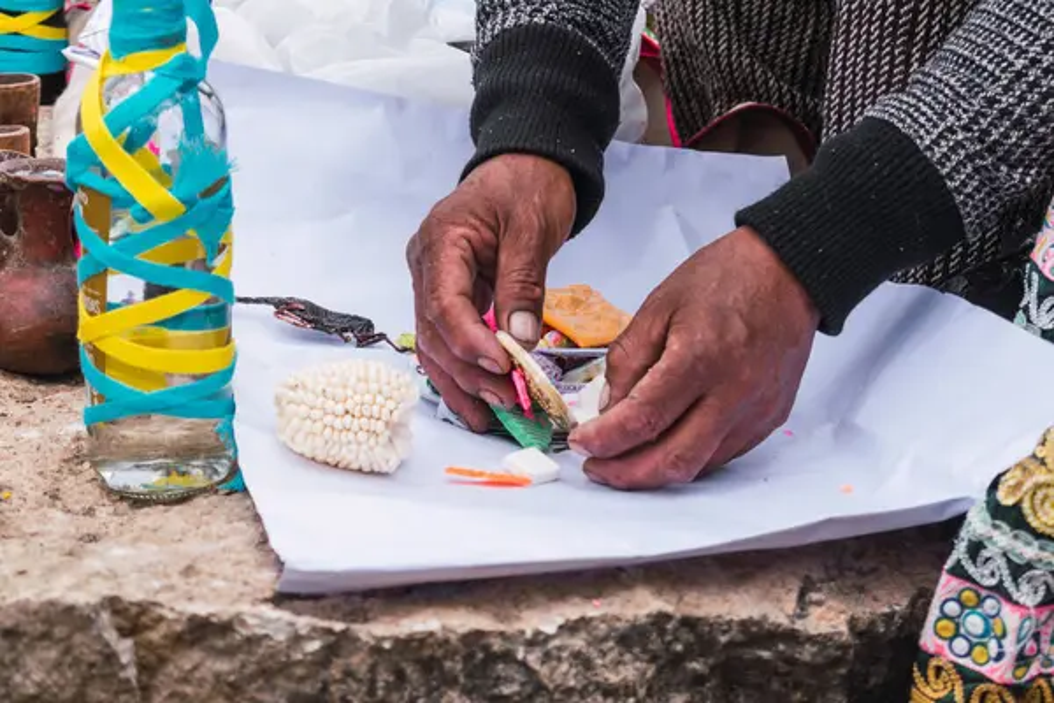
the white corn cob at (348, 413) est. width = 5.5 centimeters.
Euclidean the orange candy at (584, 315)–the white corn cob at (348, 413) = 23.3 centimeters.
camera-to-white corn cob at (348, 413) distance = 110.0 centimeters.
